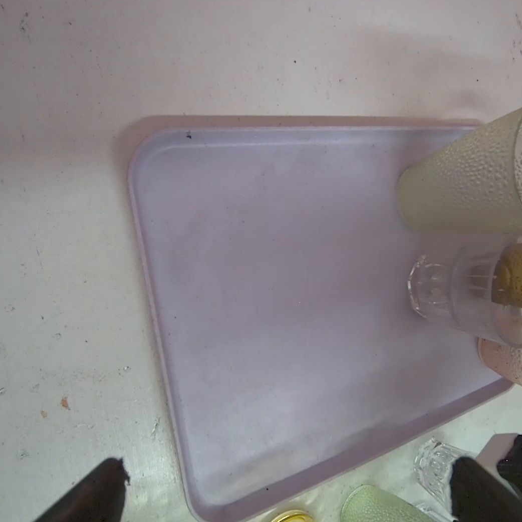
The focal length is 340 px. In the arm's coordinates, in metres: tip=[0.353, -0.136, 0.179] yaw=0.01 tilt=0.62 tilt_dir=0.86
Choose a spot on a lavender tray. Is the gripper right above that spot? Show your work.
Lavender tray: at (271, 306)
Where the gripper would land: (189, 361)
Offset right in the image ≈ 0.062 m
Offset up in the image ≈ 0.035 m
Image right, in the arm's axes = (cos(yaw), sin(yaw)) = (cos(0.01), sin(0.01)) = (1.000, 0.010)
Image up, in the arm's axes = (-sin(yaw), cos(yaw)) = (-0.010, 1.000)
Move = offset right · image right + offset up · image up = 0.062 · (1.000, 0.010) + 0.035 · (-0.010, 1.000) = (0.062, 0.036) m
Target = tip + move = (0.353, -0.136) + (0.062, 0.036) = (0.415, -0.100) m
Distance to move = √(0.062² + 0.036²) = 0.072 m
Lined up (within 0.02 m)? 0.072 ≥ 0.02, so no
